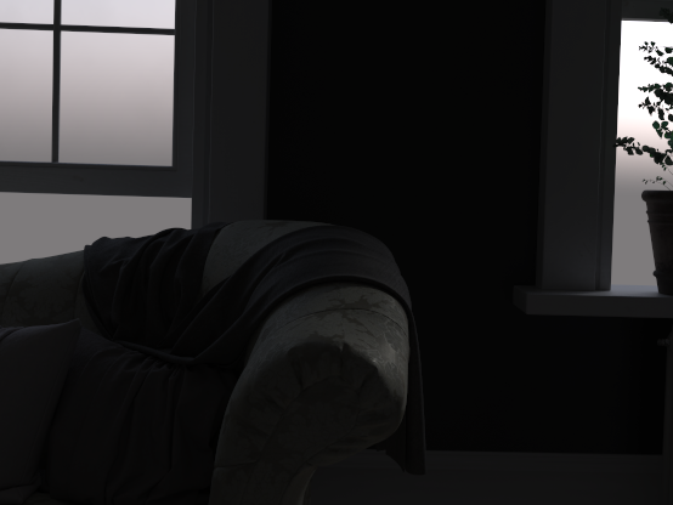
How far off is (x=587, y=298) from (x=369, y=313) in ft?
4.54

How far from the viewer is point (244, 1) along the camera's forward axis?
139 inches

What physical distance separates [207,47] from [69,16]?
0.48 m

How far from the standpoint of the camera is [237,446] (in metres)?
2.08

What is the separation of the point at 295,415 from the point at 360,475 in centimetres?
175

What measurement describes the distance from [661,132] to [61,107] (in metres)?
2.02

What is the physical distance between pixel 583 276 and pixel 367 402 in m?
1.73

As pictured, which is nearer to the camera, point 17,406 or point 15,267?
point 17,406

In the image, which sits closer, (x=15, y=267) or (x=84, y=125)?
(x=15, y=267)

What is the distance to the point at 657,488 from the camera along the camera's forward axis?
12.2 feet

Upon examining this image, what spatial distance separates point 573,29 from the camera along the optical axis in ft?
11.5

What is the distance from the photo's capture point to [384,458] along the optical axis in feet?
12.3

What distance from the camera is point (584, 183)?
11.6 feet

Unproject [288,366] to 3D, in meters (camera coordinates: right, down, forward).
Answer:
(-0.09, 0.21, 2.04)

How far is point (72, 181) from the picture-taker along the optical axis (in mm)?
3659

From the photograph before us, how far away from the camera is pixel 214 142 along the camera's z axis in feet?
11.7

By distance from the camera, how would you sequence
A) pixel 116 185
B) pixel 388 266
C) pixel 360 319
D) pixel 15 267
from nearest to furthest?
pixel 360 319
pixel 388 266
pixel 15 267
pixel 116 185

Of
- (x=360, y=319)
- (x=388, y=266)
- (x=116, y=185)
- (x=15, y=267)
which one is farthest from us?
(x=116, y=185)

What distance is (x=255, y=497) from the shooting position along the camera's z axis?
206cm

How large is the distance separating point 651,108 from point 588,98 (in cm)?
23

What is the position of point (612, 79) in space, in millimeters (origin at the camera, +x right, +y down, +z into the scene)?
(925, -579, 3547)

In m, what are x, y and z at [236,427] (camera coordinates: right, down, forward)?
(-0.19, 0.34, 2.08)
